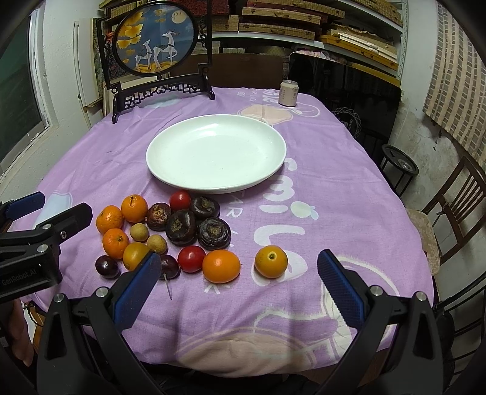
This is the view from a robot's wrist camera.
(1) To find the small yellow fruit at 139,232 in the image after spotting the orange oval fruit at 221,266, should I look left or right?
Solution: left
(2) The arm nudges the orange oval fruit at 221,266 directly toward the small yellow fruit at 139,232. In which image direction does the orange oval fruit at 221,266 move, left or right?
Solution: left
